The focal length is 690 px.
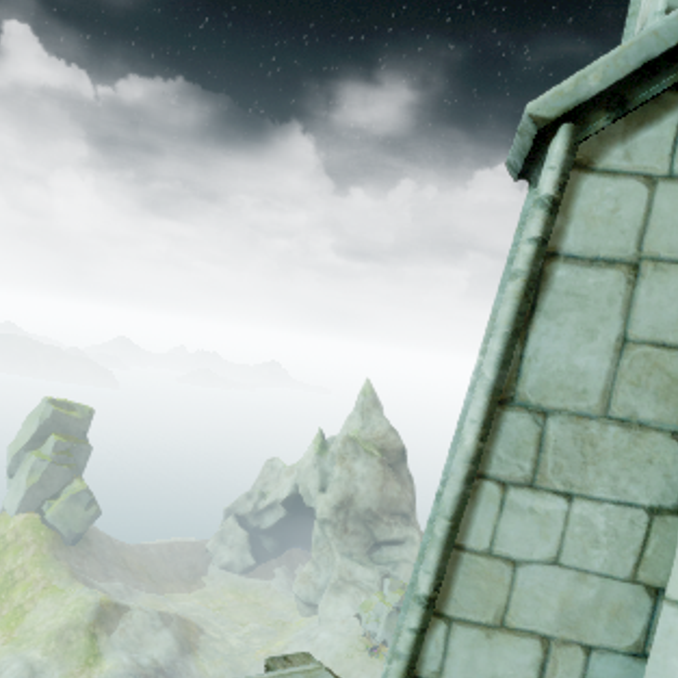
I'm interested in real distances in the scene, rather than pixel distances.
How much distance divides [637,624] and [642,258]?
1679 mm

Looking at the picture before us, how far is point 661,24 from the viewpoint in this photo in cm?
317

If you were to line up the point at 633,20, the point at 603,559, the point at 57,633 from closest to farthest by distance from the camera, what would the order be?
the point at 603,559, the point at 633,20, the point at 57,633

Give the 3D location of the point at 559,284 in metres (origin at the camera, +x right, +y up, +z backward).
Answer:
(0.98, 0.20, -3.28)

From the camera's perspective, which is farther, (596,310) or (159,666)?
(159,666)

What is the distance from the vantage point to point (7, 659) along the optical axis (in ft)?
200

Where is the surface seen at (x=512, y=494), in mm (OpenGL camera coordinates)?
(818, -765, -3261)

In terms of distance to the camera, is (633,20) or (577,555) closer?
(577,555)

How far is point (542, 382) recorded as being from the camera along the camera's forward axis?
129 inches

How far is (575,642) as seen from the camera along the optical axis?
319 centimetres

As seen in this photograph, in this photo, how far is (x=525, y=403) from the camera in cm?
328

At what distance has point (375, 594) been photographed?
248 ft

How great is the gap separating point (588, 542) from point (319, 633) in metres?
76.8

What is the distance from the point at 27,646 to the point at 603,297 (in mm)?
73858

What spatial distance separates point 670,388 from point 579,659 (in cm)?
134

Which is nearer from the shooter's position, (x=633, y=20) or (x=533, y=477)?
(x=533, y=477)

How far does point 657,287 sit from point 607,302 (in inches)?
8.3

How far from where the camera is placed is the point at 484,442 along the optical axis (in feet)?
10.7

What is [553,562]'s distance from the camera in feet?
10.6

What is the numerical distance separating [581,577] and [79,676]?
227ft

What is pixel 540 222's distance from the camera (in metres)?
3.24

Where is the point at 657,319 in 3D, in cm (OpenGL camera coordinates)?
(140, 5, -322)

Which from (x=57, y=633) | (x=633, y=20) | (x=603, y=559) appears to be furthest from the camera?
(x=57, y=633)
